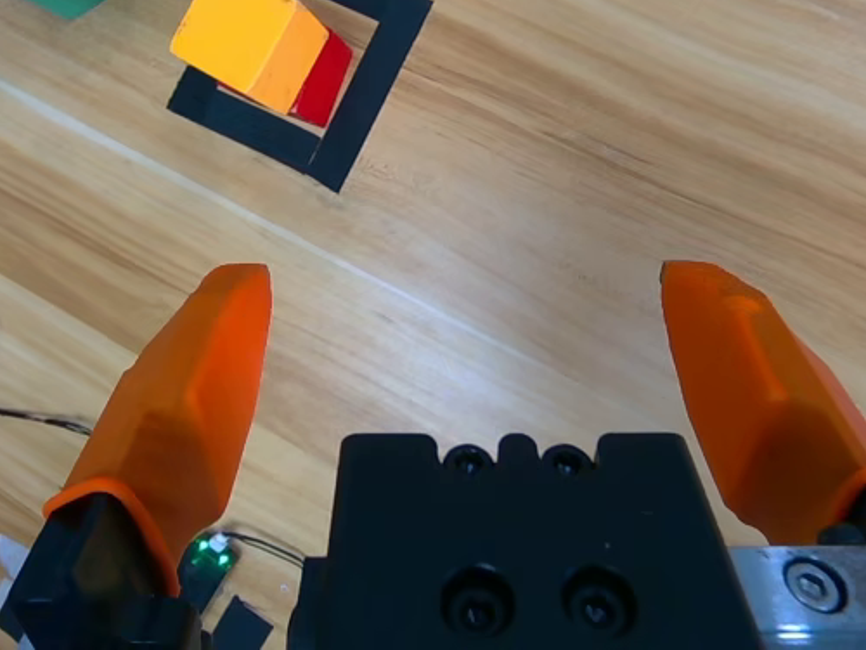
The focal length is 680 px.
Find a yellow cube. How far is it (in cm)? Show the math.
Position in the image: (252, 33)
Edge pixels: (191, 5), (311, 70)
Span in pixels = sqrt((311 - 191)^2 + (70 - 5)^2) = 136 px
Actual span ≈ 5.1 cm
Depth = focal length * actual span / span in pixels = 680 * 5.1 / 136 = 25.5 cm
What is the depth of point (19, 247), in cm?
35.6
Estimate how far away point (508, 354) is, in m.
0.315
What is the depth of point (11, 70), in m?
0.358
